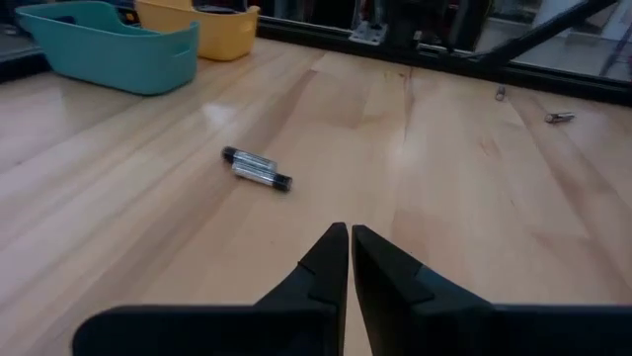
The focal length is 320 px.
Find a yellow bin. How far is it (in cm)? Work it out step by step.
Location: (168, 15)
Opposite edges: (141, 24), (253, 34)
Size in the image = sqrt((253 - 141)**2 + (34 - 24)**2) = 112 px
Real size ~ 14.7 cm
Distance from the camera = focal length * real size / size in the image = 320 * 14.7 / 112 = 42.0 cm
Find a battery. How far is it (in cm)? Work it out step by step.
Location: (247, 171)
Opposite edges: (232, 166), (291, 185)
Size in the image = sqrt((291 - 232)**2 + (185 - 166)**2) = 62 px
Real size ~ 4.6 cm
Distance from the camera = focal length * real size / size in the image = 320 * 4.6 / 62 = 23.7 cm
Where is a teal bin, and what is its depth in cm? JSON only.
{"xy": [134, 59], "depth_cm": 29.1}
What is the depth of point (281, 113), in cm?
32.6
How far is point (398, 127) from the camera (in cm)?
32.9
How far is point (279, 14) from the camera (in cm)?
254.6
